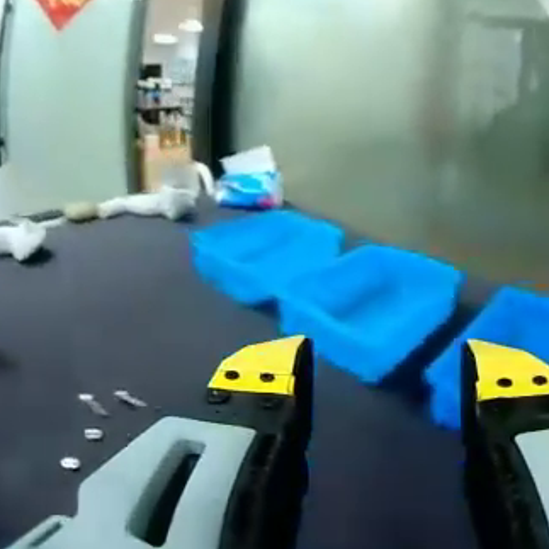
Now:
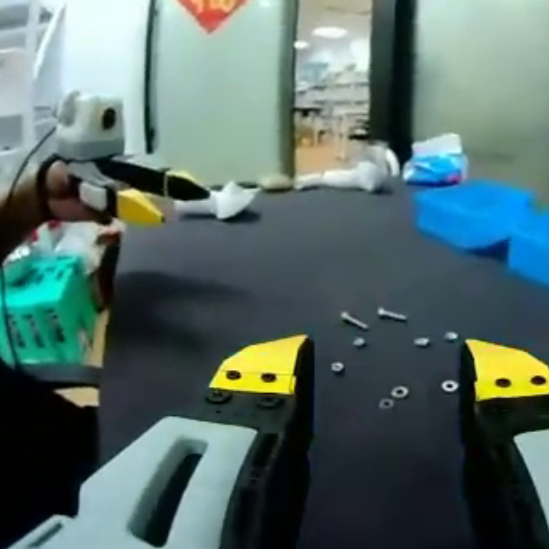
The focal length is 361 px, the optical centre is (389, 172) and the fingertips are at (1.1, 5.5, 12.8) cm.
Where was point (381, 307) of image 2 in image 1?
[121, 389]
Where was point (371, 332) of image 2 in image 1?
[110, 420]
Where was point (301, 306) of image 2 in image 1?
[62, 378]
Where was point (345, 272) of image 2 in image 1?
[113, 334]
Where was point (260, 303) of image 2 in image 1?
[25, 371]
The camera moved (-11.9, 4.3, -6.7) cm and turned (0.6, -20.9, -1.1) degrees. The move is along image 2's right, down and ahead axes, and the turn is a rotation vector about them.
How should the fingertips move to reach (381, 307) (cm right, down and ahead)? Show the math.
In image 1: (121, 389)
Lens distortion: too large to triangulate
Estimated depth ≈ 31.5 cm
Right of the camera ≈ -0.7 cm
Down from the camera ≈ 12.3 cm
Offset = (right, down, depth) − fingertips = (-0.7, 12.3, 31.5) − (1.1, 5.5, 12.8) = (-1.8, 6.8, 18.7) cm
Between the fingers? no
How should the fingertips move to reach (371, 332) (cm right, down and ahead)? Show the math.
In image 1: (110, 420)
Lens distortion: too large to triangulate
Estimated depth ≈ 27.7 cm
Right of the camera ≈ -1.5 cm
Down from the camera ≈ 13.2 cm
Offset = (right, down, depth) − fingertips = (-1.5, 13.2, 27.7) − (1.1, 5.5, 12.8) = (-2.6, 7.7, 14.9) cm
Between the fingers? no
